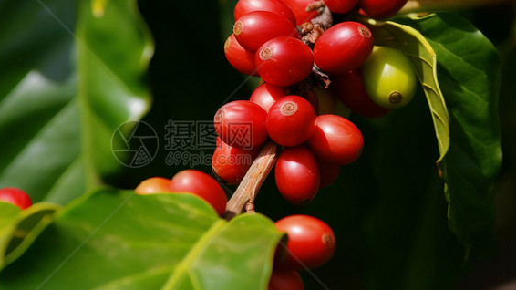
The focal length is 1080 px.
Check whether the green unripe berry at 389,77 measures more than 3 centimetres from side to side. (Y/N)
N
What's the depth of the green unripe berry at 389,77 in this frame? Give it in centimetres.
I'd say 25.6 centimetres.
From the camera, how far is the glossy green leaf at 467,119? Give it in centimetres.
The camera is 27.8 centimetres from the glossy green leaf at 467,119.
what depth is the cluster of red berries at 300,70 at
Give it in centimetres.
I'd say 24.9 centimetres.
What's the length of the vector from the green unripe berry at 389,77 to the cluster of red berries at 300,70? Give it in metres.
0.023 metres
